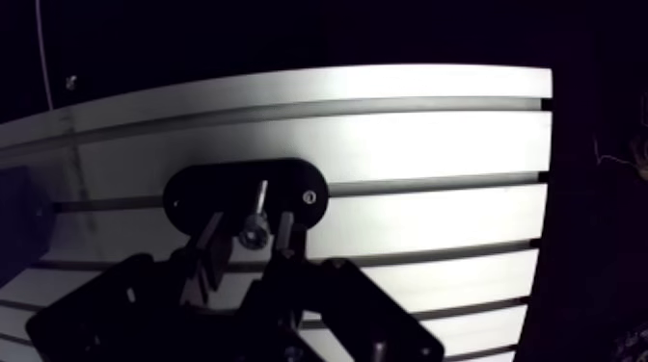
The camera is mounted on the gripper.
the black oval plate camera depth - 21.8cm
